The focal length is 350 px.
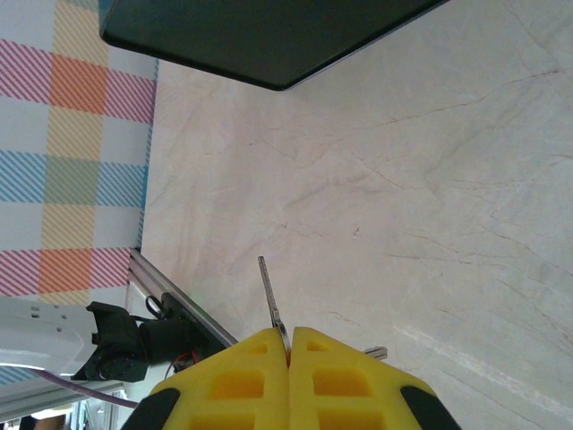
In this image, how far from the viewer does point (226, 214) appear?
1.462 feet

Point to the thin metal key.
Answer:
[269, 290]

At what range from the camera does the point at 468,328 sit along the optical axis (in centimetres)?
21.6

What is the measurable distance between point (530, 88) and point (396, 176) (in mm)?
94

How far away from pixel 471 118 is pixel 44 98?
67.1 cm

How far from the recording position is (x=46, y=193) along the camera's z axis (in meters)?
0.633

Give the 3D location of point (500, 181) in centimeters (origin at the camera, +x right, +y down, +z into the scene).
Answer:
(12.8, -2.0, 20.4)

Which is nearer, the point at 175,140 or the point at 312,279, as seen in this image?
the point at 312,279

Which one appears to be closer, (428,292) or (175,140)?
(428,292)

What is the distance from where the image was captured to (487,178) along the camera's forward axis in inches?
8.25

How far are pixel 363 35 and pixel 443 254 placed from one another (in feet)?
0.572

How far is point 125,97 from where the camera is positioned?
0.683 m

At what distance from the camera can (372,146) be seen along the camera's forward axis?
275mm

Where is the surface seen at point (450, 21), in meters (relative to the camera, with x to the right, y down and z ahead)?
(0.111, -0.128, 0.229)

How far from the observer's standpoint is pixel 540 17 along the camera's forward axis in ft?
0.627

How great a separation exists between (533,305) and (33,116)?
0.731m

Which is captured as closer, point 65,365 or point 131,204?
point 65,365

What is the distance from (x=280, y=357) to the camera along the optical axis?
74 mm
